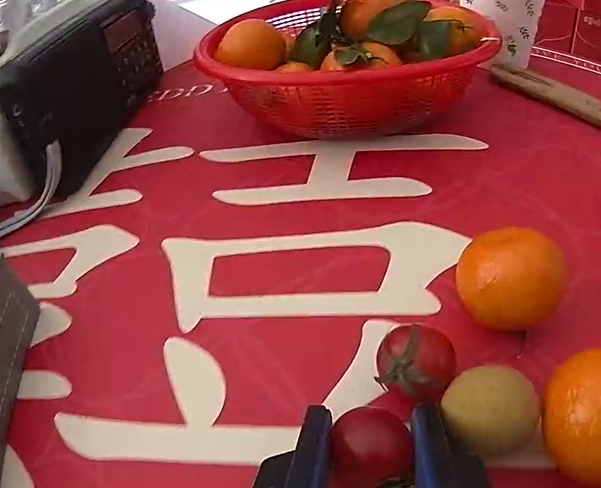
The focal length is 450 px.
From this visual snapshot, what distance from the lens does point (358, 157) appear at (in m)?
0.220

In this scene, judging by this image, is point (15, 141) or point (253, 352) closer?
point (253, 352)

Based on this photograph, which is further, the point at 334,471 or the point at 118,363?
the point at 118,363

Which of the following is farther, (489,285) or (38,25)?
(38,25)

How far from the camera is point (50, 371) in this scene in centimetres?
15.3

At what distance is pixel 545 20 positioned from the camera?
1.033 metres

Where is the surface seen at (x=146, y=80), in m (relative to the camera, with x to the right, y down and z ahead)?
(-0.118, -0.125, 0.310)

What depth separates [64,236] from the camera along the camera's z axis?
0.698 ft

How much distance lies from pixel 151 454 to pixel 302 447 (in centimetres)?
6.0

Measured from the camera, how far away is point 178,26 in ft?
1.162

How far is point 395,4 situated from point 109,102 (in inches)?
7.08

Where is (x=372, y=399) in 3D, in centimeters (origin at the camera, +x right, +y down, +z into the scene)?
(2.1, 4.6, 12.8)

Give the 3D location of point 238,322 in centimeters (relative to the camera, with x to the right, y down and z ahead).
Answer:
(-2.2, 2.7, 15.7)

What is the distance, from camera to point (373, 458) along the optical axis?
98mm

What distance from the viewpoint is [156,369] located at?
0.482 ft

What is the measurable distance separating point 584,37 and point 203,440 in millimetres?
1391

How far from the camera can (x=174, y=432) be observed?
12.9 cm

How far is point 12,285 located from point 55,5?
20.5 centimetres

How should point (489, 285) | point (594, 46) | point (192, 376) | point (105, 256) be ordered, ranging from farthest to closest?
point (594, 46)
point (105, 256)
point (192, 376)
point (489, 285)

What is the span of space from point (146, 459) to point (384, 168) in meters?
0.160

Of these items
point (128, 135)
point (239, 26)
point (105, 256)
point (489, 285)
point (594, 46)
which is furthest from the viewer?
point (594, 46)

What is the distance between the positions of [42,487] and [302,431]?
3.91 inches

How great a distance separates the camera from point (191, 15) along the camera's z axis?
36.7cm
